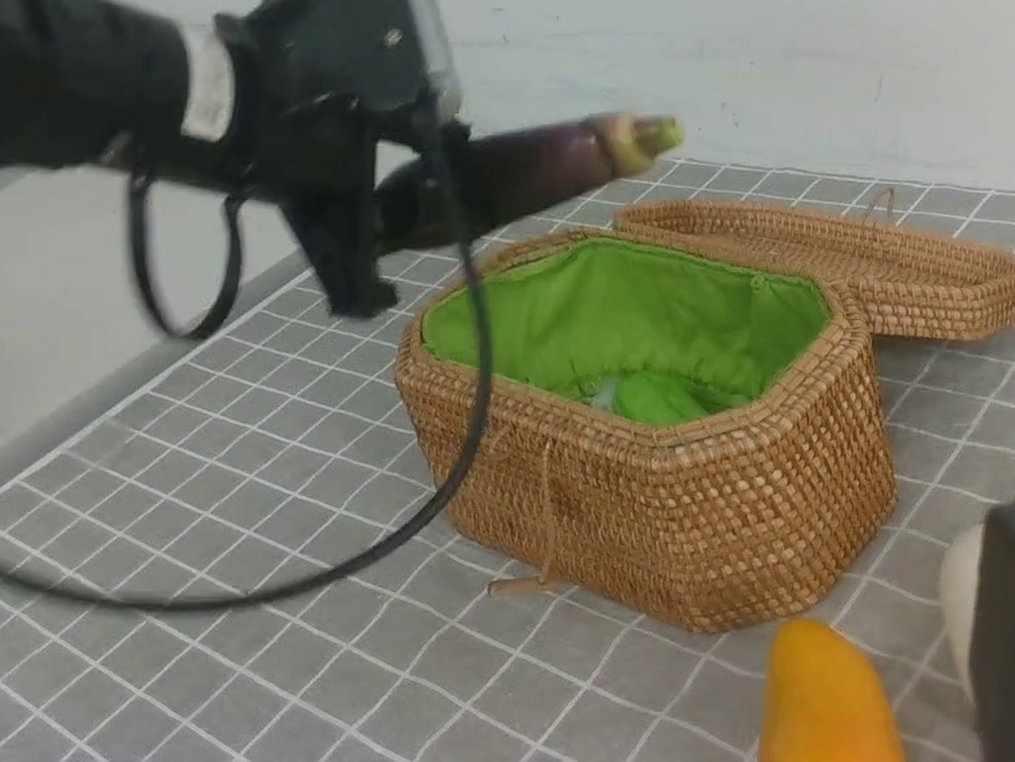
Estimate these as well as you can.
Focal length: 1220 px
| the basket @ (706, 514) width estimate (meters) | 0.206 |
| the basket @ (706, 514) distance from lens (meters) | 0.567 |
